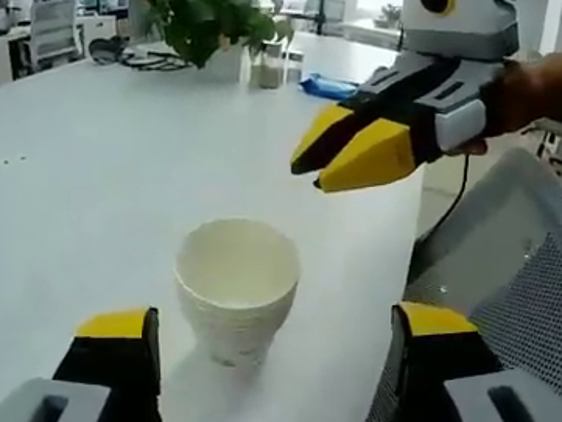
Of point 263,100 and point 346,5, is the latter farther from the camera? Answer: yep
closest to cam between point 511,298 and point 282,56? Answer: point 511,298
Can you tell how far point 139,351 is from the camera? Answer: 8.1 centimetres
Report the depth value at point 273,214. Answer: 42.0 centimetres
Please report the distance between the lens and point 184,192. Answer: 43.5 centimetres
